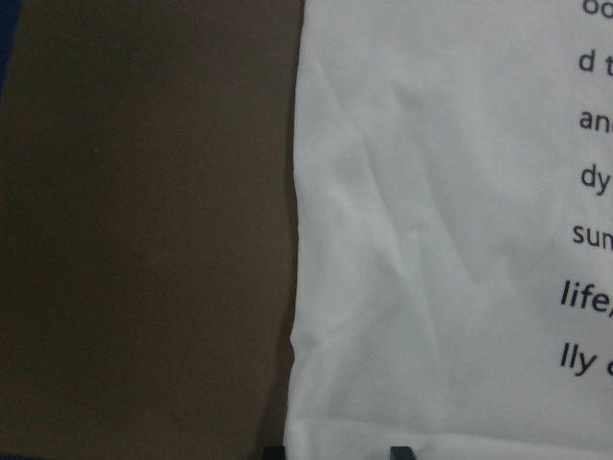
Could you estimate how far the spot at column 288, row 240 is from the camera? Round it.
Roughly 16 centimeters
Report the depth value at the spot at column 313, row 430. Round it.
Roughly 15 centimeters
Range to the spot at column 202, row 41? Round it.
Roughly 16 centimeters
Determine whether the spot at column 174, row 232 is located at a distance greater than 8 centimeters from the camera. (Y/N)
Y
